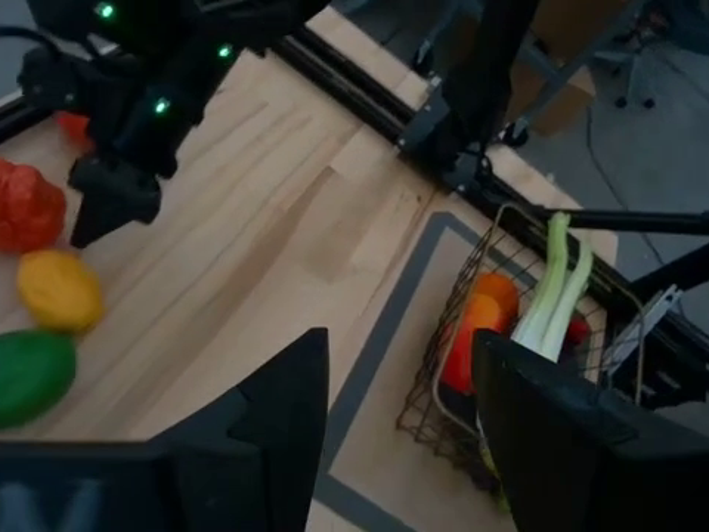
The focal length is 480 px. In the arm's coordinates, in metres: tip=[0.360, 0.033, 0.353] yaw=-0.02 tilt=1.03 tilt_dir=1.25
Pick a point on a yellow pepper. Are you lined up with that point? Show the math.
Yellow pepper: pixel (58, 287)
Where the gripper would land if lowered vertically: (175, 528)
Error right in the image ≈ -0.131 m
Error up in the image ≈ 0.155 m
Image right, in the arm's axes = (cos(yaw), sin(yaw)) = (cos(-0.02), sin(-0.02)) = (1.000, -0.020)
Image up, in the arm's axes = (-sin(yaw), cos(yaw)) = (0.020, 1.000)
Move = error right · image right + error up · image up = -0.131 · (1.000, -0.020) + 0.155 · (0.020, 1.000) = (-0.128, 0.158) m
Goal = tip + move = (0.360, 0.033) + (-0.128, 0.158) = (0.232, 0.191) m
Length of the move = √((-0.128)² + 0.158²) = 0.203 m
Lined up (within 0.02 m)? 0.203 ≥ 0.02, so no
